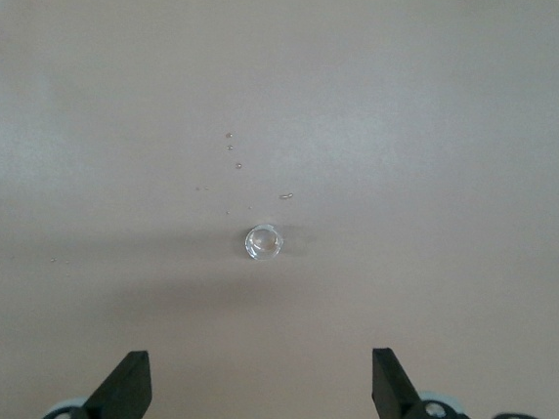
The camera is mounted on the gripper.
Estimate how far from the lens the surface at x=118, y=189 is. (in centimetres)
60.0 cm.

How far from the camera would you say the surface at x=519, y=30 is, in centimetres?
Maybe 57.4 cm.

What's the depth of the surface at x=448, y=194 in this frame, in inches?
23.5 in.

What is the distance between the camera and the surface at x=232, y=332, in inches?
Close to 24.3 in.

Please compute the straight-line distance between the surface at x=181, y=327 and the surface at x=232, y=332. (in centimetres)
Around 8.3 cm, point to point.

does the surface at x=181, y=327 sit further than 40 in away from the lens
No.

